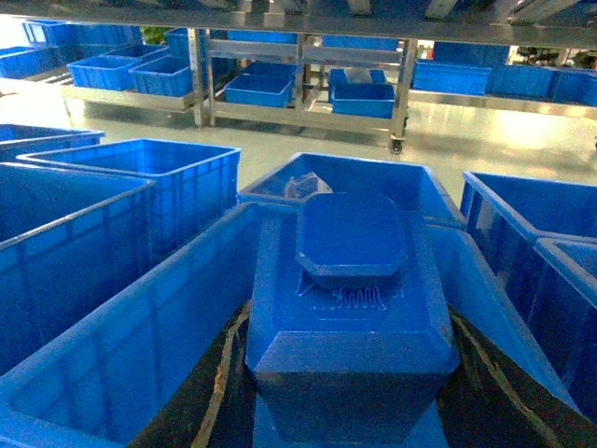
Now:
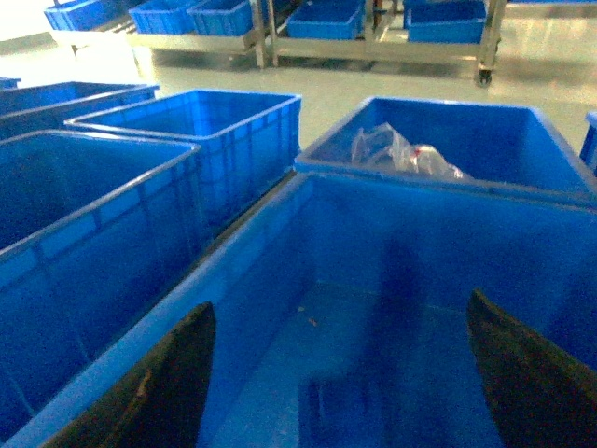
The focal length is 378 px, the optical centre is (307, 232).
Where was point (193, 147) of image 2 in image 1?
[149, 181]
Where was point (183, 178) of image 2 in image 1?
[139, 207]
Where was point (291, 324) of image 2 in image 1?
hidden
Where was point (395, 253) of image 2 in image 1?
hidden
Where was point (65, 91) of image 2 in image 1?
[4, 133]
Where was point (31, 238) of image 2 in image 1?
[18, 238]
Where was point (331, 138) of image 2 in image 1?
[267, 180]
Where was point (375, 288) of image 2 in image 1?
hidden
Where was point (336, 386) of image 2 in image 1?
hidden
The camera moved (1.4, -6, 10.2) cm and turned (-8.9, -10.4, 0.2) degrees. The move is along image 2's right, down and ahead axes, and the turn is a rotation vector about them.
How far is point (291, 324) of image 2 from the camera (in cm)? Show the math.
Same point in image 1: hidden, so can't triangulate
Depth ≈ 44.3 cm
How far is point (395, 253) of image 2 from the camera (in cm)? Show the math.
Same point in image 1: hidden, so can't triangulate
Depth ≈ 45.4 cm
